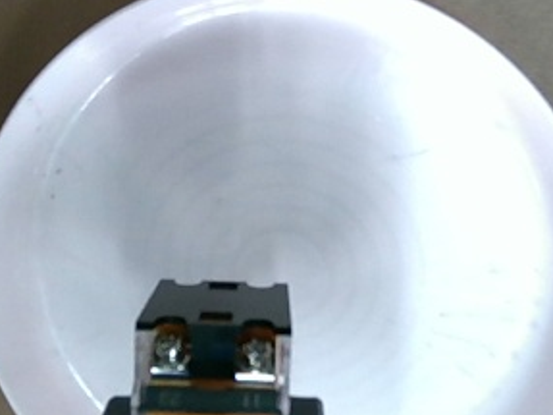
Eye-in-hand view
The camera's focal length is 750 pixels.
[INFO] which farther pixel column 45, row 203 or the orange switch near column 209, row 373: Pixel column 45, row 203.
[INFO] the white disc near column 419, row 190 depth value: 22 cm.
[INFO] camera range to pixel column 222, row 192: 23 cm.
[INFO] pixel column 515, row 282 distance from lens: 23 cm.
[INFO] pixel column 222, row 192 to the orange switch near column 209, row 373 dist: 9 cm.
